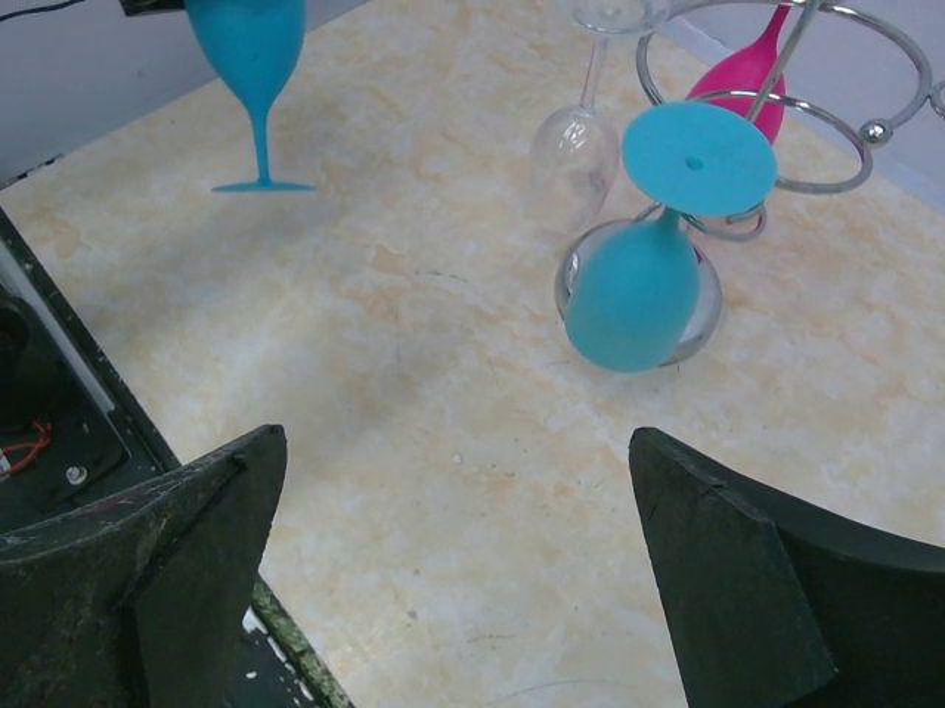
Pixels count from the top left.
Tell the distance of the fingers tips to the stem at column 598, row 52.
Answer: It measures 12.3 inches.
